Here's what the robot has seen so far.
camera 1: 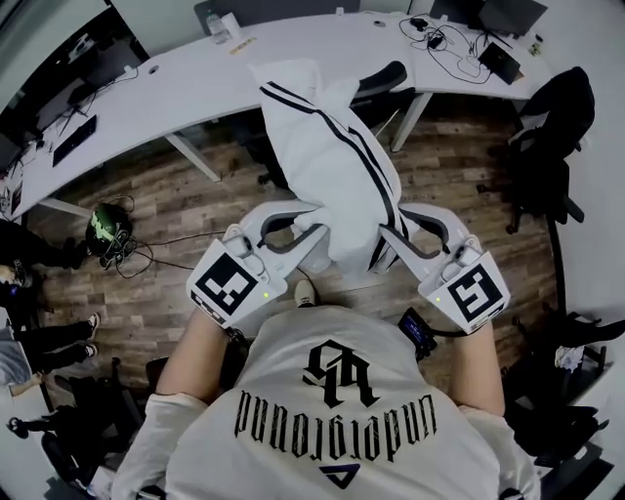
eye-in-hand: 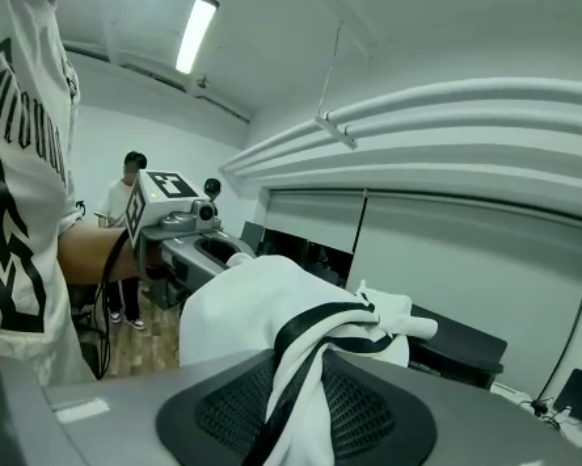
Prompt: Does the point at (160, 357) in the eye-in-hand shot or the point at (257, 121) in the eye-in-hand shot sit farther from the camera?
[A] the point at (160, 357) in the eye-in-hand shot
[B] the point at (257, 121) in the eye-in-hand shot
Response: [B] the point at (257, 121) in the eye-in-hand shot

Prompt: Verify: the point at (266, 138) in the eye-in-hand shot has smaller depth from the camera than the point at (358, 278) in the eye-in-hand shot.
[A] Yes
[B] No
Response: [B] No

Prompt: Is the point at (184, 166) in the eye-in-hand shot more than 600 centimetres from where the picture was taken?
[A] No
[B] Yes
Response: [A] No

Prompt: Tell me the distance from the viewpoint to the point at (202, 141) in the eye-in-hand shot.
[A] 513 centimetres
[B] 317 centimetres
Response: [B] 317 centimetres

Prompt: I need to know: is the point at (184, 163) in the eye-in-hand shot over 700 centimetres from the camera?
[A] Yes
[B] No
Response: [B] No

